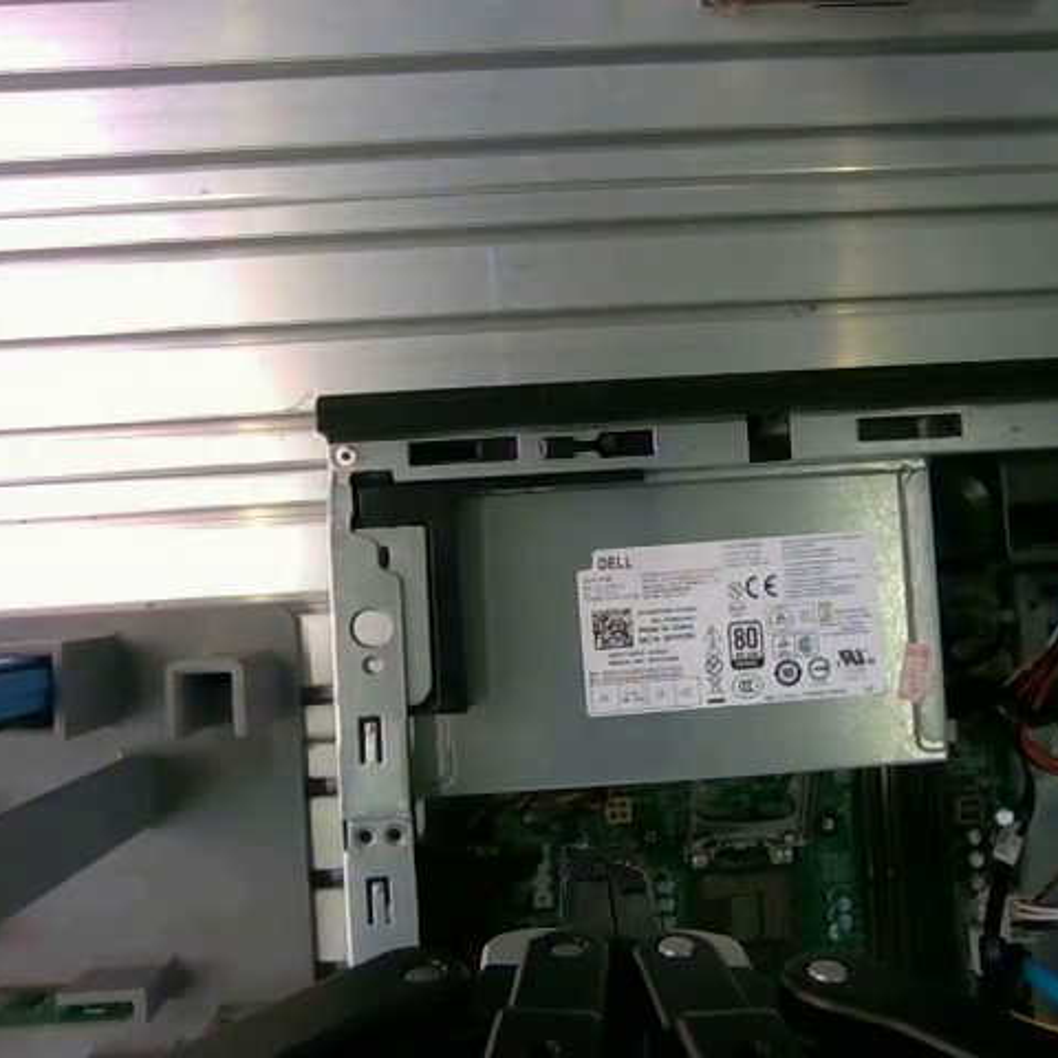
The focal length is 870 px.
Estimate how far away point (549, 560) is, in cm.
22.2
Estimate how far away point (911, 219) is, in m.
0.388
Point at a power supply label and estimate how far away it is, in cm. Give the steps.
Position in the image: (724, 622)
Endpoints: (583, 635), (877, 611)
Apparent span = √((877 - 583)² + (635 - 611)²) = 295 px
Actual span ≈ 7.6 cm
Distance = focal length × actual span / apparent span = 870 × 7.6 / 295 = 22.4 cm
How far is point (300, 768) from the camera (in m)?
0.371
